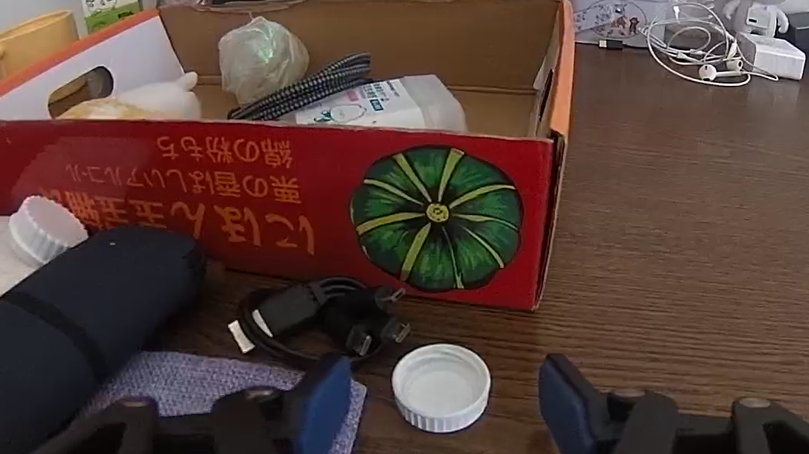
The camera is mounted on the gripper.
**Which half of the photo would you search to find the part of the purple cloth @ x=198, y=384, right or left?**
Left

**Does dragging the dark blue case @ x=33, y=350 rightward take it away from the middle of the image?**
No

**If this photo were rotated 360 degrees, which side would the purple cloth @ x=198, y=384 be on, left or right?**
Left

